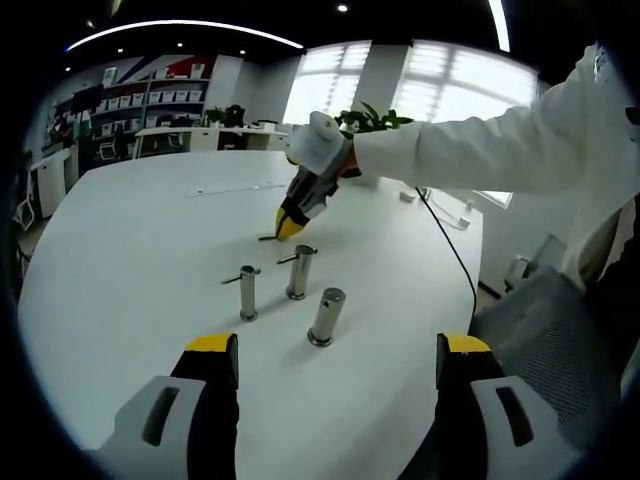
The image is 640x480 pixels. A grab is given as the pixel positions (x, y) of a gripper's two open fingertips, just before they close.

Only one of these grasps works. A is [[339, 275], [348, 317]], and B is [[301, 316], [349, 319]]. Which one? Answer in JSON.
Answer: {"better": "B", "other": "slips"}

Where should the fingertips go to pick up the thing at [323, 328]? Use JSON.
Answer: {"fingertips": [[317, 304], [336, 330]]}

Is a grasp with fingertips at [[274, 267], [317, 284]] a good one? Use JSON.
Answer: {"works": true}

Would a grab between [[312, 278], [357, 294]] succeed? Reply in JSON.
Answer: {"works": false, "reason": "misses"}

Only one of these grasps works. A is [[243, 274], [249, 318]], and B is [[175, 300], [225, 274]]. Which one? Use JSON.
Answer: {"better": "A", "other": "misses"}

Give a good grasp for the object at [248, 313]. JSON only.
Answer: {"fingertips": [[219, 312], [268, 283]]}

